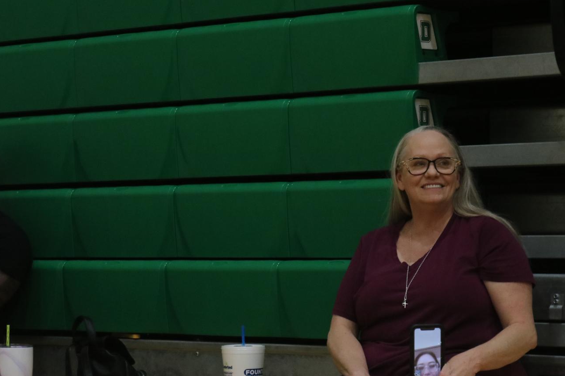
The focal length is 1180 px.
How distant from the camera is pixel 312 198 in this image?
4.60 metres

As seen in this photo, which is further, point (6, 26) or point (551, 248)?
point (6, 26)

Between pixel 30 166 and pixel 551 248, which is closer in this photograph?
pixel 551 248

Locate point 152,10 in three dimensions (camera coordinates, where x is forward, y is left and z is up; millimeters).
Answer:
(5046, 552, 755)

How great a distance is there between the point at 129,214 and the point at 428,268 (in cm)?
165

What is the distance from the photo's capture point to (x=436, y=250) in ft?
12.8

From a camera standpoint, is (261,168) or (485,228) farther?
(261,168)

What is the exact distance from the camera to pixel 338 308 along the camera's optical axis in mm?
4016

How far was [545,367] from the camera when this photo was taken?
13.7 feet

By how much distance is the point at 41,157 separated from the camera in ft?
17.4

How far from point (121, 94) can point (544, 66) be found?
185cm

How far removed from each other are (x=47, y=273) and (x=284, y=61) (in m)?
1.49

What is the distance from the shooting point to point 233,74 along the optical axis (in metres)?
4.82

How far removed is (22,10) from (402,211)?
87.8 inches

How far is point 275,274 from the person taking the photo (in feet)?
15.3

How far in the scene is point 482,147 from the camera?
14.3ft

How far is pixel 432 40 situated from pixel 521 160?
0.58 m

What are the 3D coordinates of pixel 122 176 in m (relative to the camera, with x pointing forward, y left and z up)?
(5.10, 0.69, 0.05)

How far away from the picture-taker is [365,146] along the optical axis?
4.50 meters

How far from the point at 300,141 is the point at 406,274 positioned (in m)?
0.95

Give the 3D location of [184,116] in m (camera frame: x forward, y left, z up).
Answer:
(4.93, 0.41, 0.30)
